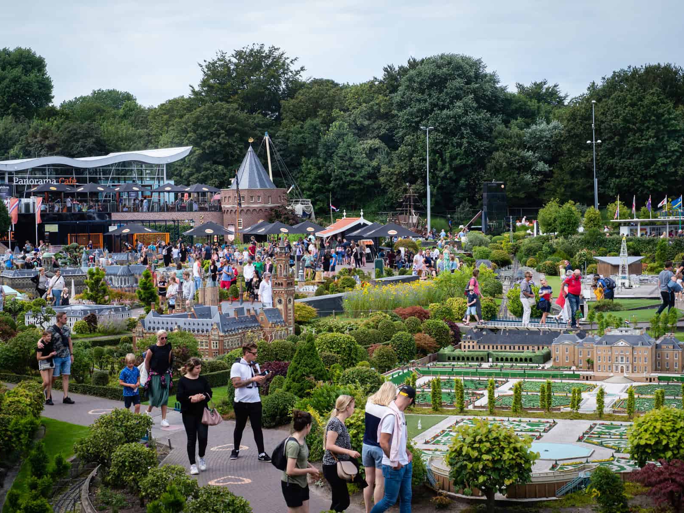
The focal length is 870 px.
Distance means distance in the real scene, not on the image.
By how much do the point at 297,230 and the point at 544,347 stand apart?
23325 mm

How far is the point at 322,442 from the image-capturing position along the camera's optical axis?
1233 cm

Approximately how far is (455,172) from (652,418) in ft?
173

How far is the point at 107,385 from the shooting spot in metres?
17.5

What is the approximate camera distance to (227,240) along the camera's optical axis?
187 ft

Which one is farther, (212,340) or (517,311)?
(517,311)

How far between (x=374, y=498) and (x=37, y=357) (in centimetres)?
850

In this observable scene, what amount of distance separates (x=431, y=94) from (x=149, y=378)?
52.0m

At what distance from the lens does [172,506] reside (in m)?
9.35

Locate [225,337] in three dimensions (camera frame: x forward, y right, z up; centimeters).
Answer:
(2013, -271, -188)

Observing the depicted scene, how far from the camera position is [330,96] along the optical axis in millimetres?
72619

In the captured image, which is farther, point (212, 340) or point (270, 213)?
point (270, 213)

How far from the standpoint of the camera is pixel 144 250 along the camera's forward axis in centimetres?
4303

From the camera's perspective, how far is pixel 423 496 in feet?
36.9

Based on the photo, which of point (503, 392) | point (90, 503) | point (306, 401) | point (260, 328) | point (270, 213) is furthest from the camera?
point (270, 213)

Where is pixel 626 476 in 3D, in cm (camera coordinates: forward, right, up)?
(1143, 372, -288)

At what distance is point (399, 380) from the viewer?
1873 centimetres

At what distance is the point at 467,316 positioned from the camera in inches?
951

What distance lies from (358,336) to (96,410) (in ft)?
24.8

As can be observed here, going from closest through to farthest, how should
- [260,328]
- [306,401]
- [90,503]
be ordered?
[90,503]
[306,401]
[260,328]

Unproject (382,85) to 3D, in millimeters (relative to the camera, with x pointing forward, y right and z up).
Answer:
(69064, 3232, 13530)

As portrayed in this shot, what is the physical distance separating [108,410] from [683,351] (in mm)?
12109

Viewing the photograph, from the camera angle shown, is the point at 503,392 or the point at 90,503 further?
the point at 503,392
